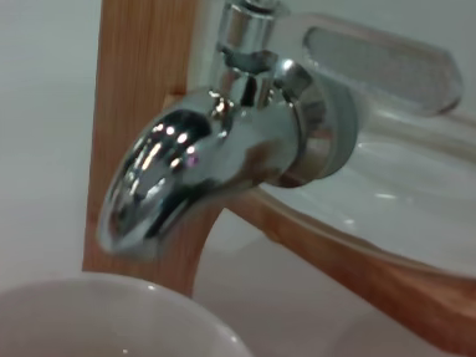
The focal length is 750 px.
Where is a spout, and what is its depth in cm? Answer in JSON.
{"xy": [209, 148], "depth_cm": 16.1}
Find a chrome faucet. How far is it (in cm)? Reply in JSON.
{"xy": [297, 80], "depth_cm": 17.2}
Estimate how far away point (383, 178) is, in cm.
19.5
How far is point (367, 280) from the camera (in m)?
0.190
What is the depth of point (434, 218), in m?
0.193
